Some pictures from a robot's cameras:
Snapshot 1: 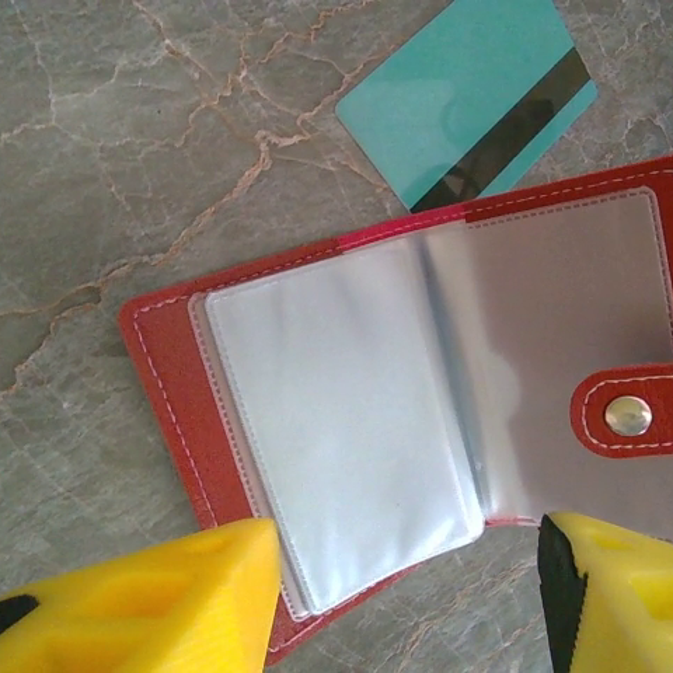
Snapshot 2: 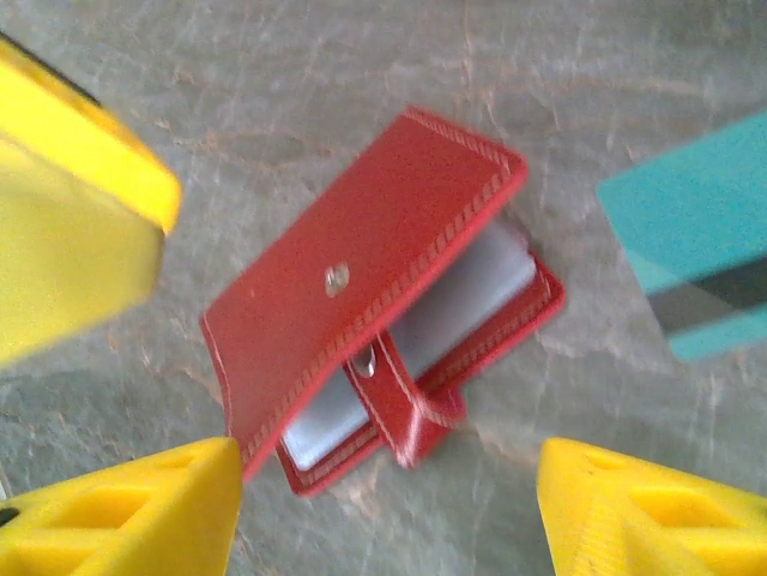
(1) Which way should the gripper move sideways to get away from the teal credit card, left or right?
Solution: left
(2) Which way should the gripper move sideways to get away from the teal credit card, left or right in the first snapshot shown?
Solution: left
